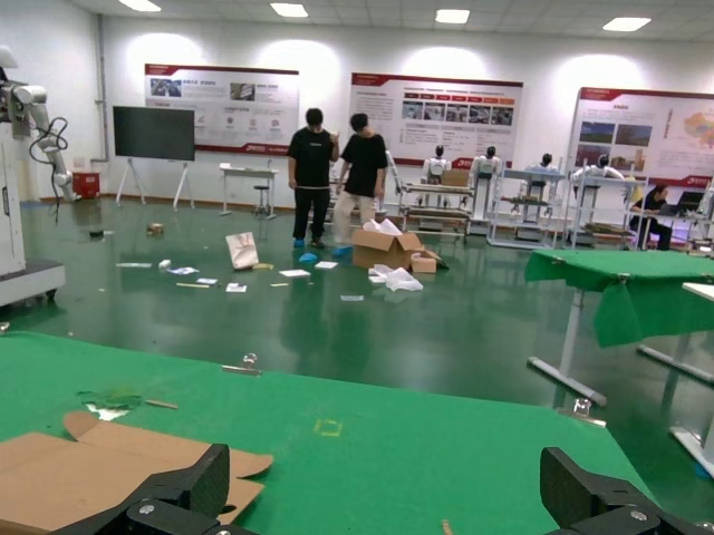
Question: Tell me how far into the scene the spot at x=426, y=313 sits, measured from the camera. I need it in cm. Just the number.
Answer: 334.3

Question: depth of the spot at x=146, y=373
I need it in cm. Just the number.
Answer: 76.9

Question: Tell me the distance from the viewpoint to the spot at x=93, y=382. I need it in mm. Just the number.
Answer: 727

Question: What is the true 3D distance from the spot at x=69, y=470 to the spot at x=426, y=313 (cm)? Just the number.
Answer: 297.2

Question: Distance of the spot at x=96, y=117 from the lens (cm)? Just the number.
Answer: 668.7

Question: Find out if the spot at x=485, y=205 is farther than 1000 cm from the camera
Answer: Nope

